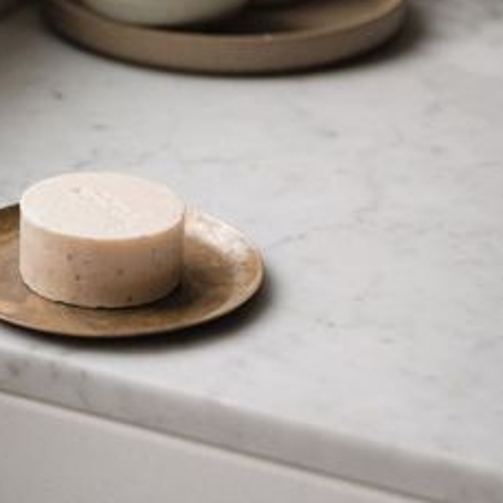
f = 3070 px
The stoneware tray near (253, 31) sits 1.6 metres from the camera.
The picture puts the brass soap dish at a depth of 1.3 metres.
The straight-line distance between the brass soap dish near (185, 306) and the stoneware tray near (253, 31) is 0.3 metres.
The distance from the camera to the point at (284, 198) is 1.4 metres.
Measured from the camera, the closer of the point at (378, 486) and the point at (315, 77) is the point at (378, 486).
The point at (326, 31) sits 1.5 metres from the camera.
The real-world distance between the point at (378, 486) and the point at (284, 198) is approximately 0.2 metres.
